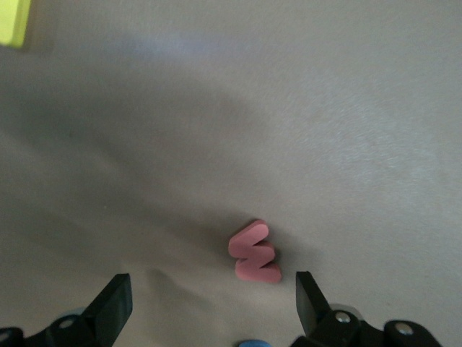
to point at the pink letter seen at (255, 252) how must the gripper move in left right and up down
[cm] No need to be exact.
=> 2 centimeters to the right, then 2 centimeters up
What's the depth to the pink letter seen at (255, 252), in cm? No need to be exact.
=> About 15 centimeters
